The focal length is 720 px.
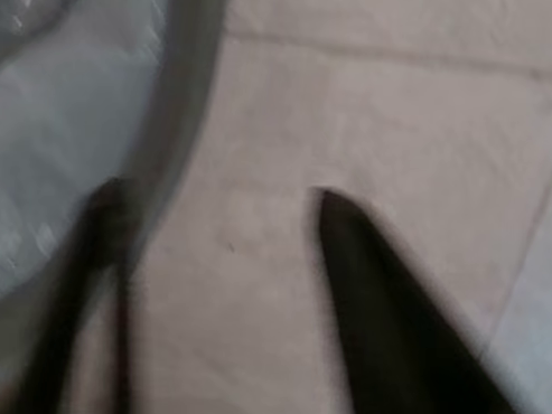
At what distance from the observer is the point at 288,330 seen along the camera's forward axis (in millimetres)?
533

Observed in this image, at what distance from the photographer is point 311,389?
55.9cm

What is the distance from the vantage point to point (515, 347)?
0.55 meters

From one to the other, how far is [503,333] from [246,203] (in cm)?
21.3

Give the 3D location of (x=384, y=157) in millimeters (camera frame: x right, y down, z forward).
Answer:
(66, -31, 476)

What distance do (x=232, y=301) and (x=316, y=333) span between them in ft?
0.23

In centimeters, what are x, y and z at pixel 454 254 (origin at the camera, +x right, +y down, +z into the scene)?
(11.8, 3.3, 51.1)

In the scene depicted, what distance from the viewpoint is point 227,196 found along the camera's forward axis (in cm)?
48.1

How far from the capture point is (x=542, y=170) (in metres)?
0.48

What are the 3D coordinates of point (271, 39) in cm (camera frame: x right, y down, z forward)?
(-0.5, -9.9, 43.5)

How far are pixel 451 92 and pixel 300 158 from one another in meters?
0.10

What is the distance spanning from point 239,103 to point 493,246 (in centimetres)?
19.9

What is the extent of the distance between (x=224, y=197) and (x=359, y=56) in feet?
0.40

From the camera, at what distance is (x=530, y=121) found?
0.47 metres

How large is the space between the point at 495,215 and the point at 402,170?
0.07 metres

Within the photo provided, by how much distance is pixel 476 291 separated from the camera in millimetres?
525

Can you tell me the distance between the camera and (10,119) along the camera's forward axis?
199 millimetres

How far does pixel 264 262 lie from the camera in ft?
1.66
